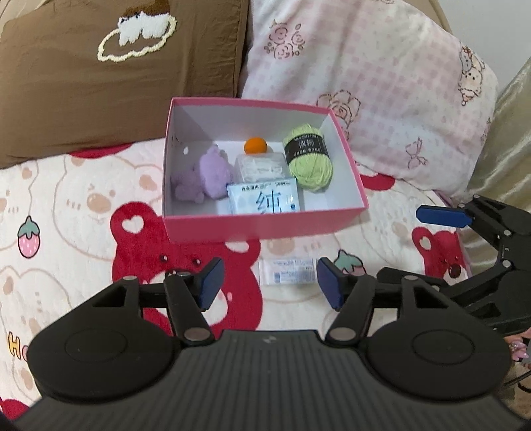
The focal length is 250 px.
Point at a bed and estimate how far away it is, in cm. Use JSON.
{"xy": [66, 206], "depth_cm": 32.7}
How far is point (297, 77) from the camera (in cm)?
39.7
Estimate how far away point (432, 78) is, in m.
0.374
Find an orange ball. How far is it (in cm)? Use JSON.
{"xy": [256, 146], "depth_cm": 42.8}
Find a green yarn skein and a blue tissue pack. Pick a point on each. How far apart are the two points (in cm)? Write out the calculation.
Green yarn skein: pixel (309, 157), depth ≈ 40.6 cm
Blue tissue pack: pixel (264, 199), depth ≈ 39.3 cm
Gap in the image plane ≈ 10.2 cm
Depth gap = 40.6 − 39.3 = 1.3 cm
Total distance = √(gap in the image plane² + depth gap²) = √(10.2² + 1.3²) = 10.3 cm
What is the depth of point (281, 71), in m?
0.386
